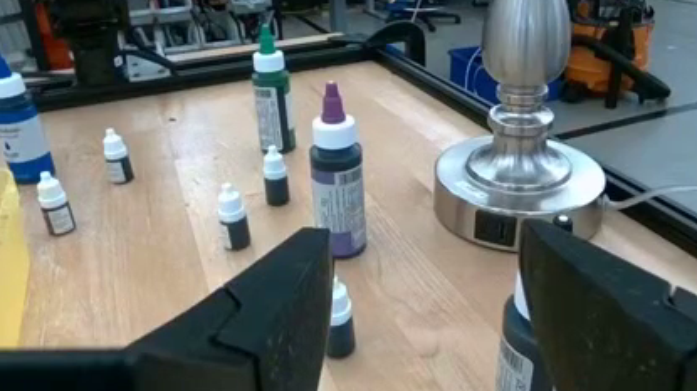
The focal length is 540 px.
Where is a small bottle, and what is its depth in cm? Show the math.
Position in the image: (61, 225)
Endpoints: (43, 171), (64, 233)
Size in pixels = √((64 − 43)² + (233 − 171)²) = 65 px
Physical size ≈ 4.9 cm
Distance = focal length × physical size / size in pixels = 540 × 4.9 / 65 = 40.7 cm
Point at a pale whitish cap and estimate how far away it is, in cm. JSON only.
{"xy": [274, 160], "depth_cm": 42.0}
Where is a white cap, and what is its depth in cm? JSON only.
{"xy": [232, 212], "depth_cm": 37.2}
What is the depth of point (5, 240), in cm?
30.3
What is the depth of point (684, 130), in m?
2.412
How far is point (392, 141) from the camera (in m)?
0.537
